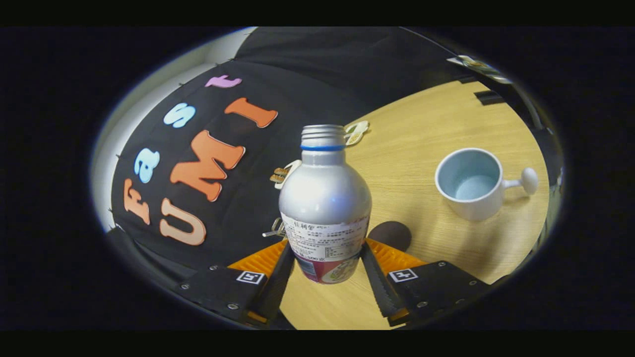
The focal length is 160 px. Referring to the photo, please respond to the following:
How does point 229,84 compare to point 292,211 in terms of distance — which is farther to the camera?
point 229,84

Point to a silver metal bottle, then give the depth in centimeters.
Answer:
(325, 198), 8.4 centimeters

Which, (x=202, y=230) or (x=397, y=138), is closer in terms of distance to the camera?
(x=397, y=138)

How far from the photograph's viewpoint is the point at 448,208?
0.17 m

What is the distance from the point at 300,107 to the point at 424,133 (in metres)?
0.59

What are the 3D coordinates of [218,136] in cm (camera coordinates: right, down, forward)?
(-43.3, -23.7, 56.1)

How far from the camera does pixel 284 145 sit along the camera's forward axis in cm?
67.4

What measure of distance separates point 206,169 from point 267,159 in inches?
10.95

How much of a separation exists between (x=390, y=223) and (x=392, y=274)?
0.630 feet

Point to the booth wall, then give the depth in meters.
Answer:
(307, 74), 0.648 meters

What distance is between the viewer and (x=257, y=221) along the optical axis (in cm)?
67.1

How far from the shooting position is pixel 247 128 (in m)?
0.60

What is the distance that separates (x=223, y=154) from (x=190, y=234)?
45.7 centimetres

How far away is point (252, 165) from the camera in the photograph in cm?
63.6

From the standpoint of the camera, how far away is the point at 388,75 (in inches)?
21.71

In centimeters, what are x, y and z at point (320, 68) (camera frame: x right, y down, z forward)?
(-0.4, -66.9, 60.9)

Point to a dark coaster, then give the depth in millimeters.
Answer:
(392, 234), 228 millimeters

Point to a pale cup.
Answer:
[471,183]

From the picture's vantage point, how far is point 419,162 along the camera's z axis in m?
0.25

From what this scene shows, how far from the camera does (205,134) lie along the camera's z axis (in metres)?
0.54

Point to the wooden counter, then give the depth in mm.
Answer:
(421, 134), 269 mm
